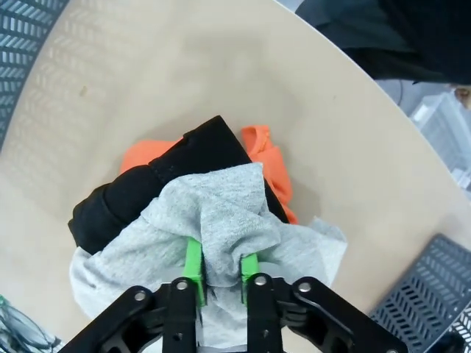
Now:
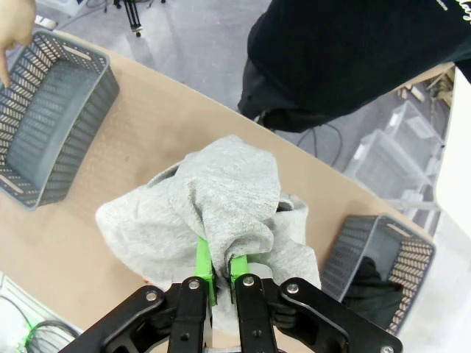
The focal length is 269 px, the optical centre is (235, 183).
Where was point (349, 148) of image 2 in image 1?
[409, 104]
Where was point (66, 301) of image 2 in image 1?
[18, 291]
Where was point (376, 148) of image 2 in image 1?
[437, 112]
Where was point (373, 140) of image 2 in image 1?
[439, 103]
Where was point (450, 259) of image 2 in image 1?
out of view
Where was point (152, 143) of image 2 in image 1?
[131, 64]
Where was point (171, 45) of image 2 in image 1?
out of view
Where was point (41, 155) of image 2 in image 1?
out of view
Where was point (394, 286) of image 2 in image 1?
[454, 342]
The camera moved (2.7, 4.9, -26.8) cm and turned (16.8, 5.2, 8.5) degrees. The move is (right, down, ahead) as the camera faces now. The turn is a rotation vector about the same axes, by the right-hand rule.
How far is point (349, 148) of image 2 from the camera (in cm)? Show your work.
Same point in image 1: (409, 104)
Lens distortion: too large to triangulate
Depth by eye ≈ 153.7 cm
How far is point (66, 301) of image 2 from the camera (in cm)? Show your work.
Same point in image 1: (18, 291)
Lens distortion: too large to triangulate
Depth by eye ≈ 47.8 cm
